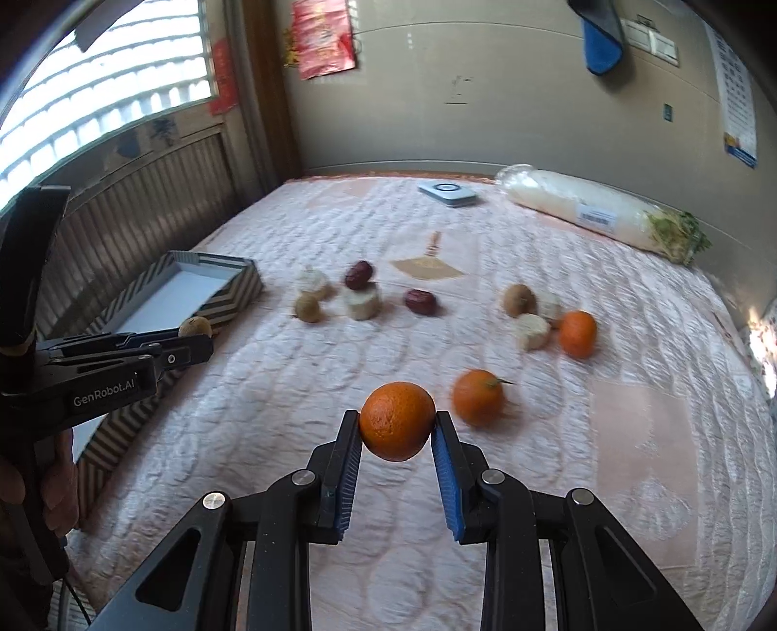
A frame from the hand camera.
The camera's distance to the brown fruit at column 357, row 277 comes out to 23.4 cm.
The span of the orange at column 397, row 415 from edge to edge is 2.6 cm.
